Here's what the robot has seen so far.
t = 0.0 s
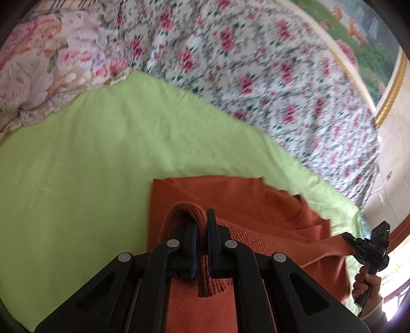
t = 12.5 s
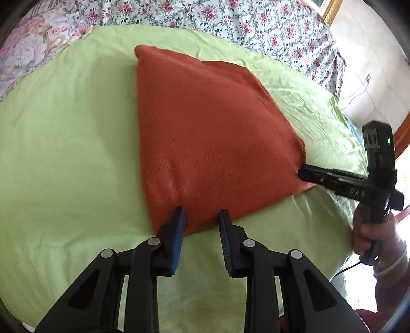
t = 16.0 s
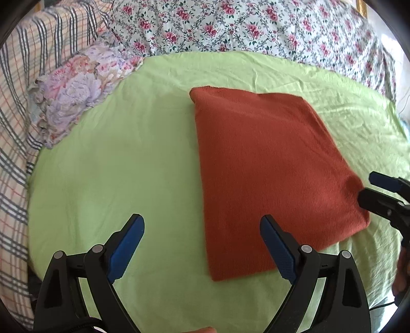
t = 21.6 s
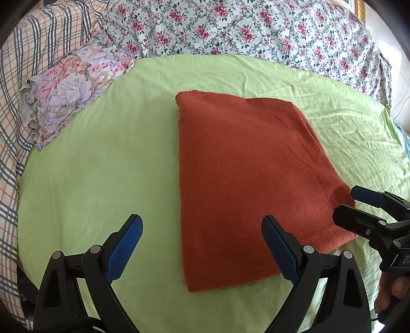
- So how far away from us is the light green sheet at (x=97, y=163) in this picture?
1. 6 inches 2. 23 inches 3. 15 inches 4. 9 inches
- 4.
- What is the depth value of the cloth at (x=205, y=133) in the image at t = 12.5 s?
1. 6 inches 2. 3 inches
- 1.
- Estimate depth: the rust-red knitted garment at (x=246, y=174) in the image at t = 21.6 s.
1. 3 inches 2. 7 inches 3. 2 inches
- 2.
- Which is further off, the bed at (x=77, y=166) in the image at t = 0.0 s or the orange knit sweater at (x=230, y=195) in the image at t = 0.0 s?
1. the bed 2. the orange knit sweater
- 2.
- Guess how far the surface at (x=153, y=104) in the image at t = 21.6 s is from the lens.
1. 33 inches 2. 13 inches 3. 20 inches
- 2.
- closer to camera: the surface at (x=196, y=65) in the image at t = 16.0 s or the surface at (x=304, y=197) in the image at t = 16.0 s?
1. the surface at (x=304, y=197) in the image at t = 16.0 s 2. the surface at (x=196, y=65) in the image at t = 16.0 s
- 1.
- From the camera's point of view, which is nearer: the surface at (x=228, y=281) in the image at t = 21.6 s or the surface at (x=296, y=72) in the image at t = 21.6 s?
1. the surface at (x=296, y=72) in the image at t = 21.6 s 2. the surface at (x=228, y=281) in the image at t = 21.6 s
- 2.
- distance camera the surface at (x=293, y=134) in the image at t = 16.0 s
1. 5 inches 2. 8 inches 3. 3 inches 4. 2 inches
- 2.
